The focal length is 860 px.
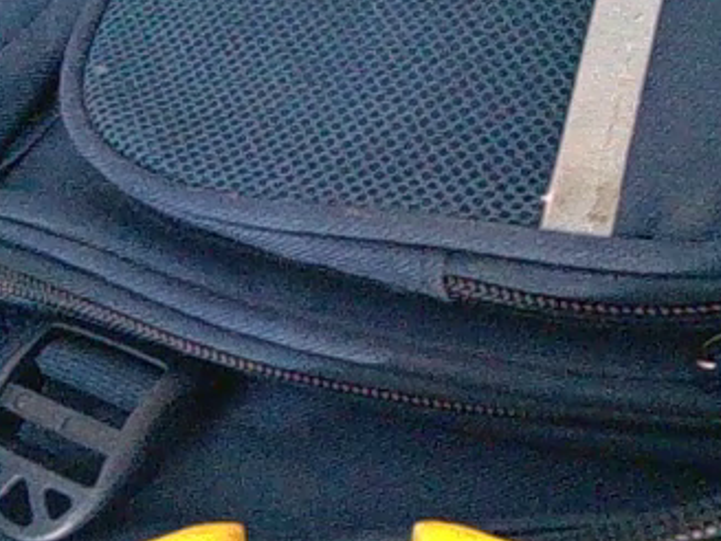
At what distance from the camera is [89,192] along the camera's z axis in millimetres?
164

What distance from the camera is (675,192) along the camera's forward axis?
12.0 centimetres

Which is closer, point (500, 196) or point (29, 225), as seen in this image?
point (500, 196)

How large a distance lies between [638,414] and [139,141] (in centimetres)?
9.3

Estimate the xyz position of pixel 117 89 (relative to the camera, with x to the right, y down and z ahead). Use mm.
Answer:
(-45, -33, 156)

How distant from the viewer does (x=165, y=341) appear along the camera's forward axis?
5.96 inches

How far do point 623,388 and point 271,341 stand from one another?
0.056 m

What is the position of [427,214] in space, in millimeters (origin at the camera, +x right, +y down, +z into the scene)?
(10, -8, 126)

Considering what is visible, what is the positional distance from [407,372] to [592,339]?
29 millimetres

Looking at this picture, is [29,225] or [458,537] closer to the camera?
[458,537]

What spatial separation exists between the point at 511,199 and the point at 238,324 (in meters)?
0.050

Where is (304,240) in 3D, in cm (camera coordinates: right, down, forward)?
(-0.9, -0.5, 13.3)

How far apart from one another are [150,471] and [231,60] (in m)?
0.076

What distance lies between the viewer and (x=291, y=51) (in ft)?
0.491

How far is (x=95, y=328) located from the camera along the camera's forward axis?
6.27 inches

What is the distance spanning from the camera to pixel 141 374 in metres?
0.156

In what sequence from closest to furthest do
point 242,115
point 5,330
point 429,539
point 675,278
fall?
point 429,539, point 675,278, point 242,115, point 5,330

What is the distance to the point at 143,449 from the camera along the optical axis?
0.502 feet

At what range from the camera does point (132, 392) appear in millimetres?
155

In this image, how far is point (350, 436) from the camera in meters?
0.156

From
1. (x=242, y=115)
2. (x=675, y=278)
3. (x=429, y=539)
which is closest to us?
(x=429, y=539)

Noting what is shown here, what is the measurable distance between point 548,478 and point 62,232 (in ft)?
0.314

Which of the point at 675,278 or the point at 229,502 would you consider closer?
the point at 675,278
